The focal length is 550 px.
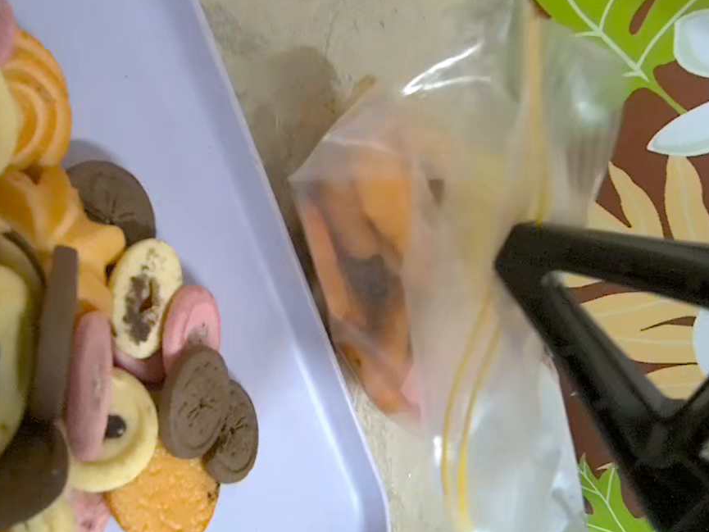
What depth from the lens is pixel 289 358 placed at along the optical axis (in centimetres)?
20.9

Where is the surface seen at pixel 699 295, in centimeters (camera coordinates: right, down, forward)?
(7.6, 0.7, 13.3)

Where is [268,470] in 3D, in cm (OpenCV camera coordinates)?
(-3.2, 6.9, 19.2)

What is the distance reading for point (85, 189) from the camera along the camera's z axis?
13.2cm

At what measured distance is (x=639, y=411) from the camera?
0.500 feet

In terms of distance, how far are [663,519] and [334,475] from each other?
0.404 ft

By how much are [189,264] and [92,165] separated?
45 mm

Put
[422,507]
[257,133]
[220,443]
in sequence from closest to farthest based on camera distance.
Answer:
[220,443] → [257,133] → [422,507]

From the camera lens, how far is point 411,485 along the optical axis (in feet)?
0.945

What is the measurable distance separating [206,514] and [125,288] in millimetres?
69

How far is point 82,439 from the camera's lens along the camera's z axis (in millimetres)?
109

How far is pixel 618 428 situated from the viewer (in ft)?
0.484

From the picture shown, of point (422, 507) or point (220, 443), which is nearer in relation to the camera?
point (220, 443)

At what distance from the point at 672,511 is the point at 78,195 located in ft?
0.519

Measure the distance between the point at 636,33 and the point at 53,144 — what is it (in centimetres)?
45.5

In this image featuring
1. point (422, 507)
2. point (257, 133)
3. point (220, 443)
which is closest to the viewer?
point (220, 443)

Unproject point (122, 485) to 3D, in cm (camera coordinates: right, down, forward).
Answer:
(-5.9, 5.3, 13.1)

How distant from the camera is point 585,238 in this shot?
15.3 centimetres

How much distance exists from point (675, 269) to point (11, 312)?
139 mm

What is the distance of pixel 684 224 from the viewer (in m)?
0.473

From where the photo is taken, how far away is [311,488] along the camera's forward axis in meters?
0.212

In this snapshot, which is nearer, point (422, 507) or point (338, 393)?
point (338, 393)
